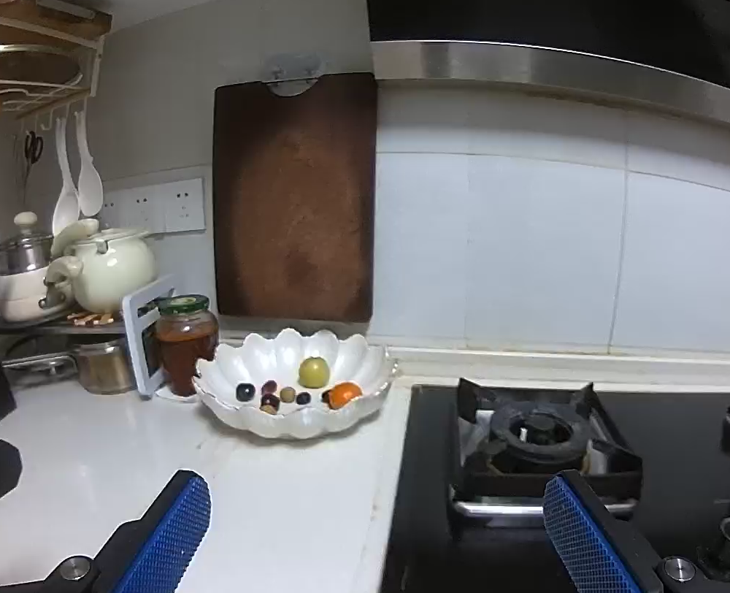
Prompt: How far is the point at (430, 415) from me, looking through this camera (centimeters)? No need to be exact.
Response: That's 59 cm.

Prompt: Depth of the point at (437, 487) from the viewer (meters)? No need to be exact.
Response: Around 0.44 m.

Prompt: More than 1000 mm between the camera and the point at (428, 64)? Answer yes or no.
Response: No

